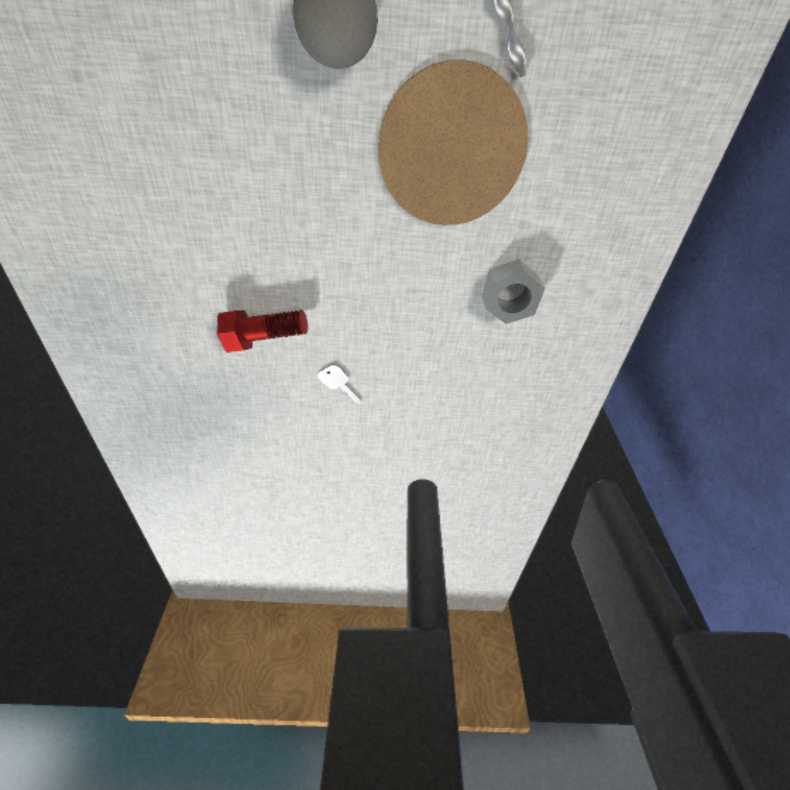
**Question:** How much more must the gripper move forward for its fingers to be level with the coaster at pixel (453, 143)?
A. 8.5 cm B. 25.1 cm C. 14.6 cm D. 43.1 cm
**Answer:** B. 25.1 cm

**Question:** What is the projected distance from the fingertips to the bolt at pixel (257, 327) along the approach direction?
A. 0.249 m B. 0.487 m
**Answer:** A. 0.249 m

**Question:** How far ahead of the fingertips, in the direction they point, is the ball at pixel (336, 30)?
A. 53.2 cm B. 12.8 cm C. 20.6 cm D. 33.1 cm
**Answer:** C. 20.6 cm

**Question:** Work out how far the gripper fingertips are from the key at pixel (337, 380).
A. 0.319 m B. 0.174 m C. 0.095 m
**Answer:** A. 0.319 m

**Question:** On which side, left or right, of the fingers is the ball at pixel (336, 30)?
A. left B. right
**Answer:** A. left

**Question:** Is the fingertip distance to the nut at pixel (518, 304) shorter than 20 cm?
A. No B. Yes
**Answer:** A. No

